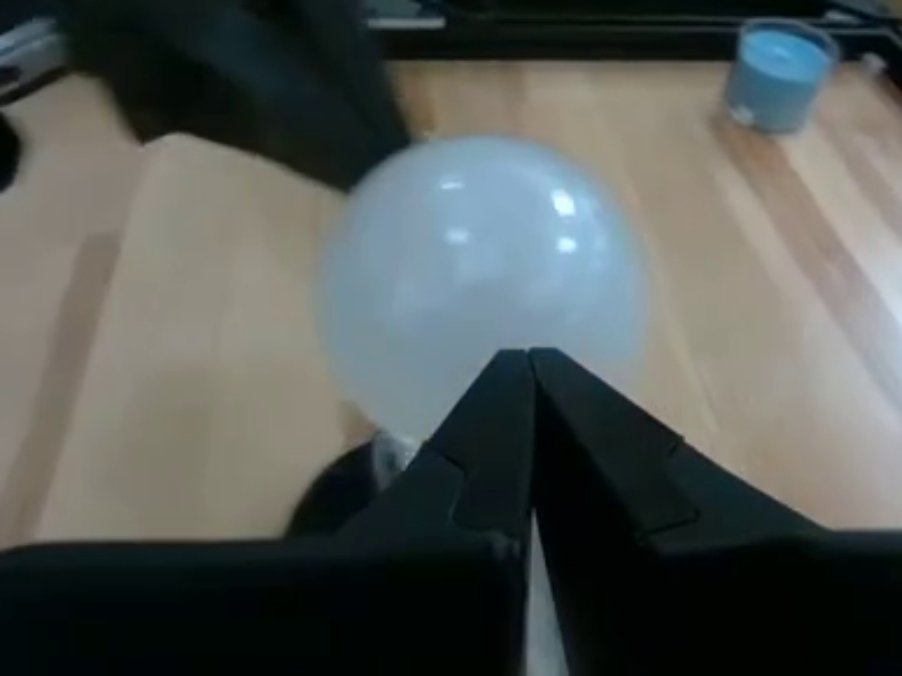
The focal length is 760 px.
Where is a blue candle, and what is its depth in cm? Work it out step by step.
Position in the image: (788, 54)
Opposite edges: (736, 60), (816, 92)
Apparent span = sqrt((816 - 736)^2 + (92 - 60)^2) = 86 px
Real span: about 4.4 cm
Depth = focal length * real span / apparent span = 760 * 4.4 / 86 = 38.9 cm
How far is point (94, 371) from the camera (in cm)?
27.1
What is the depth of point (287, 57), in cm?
15.7
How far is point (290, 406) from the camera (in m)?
0.266
